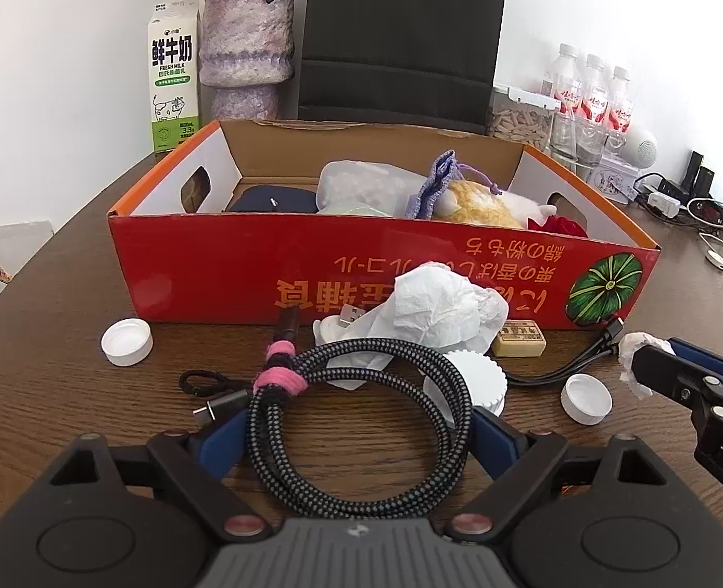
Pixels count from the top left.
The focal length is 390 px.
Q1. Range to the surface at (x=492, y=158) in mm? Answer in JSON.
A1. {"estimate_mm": 384}

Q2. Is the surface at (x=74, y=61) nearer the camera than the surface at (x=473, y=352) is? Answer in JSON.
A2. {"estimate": false}

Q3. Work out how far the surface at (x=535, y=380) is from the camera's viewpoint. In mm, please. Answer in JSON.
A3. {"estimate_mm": 190}

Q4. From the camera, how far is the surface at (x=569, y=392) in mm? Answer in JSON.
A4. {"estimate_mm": 177}

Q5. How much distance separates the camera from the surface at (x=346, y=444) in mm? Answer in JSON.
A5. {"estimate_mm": 158}

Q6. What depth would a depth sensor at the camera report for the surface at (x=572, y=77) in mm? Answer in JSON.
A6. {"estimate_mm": 492}

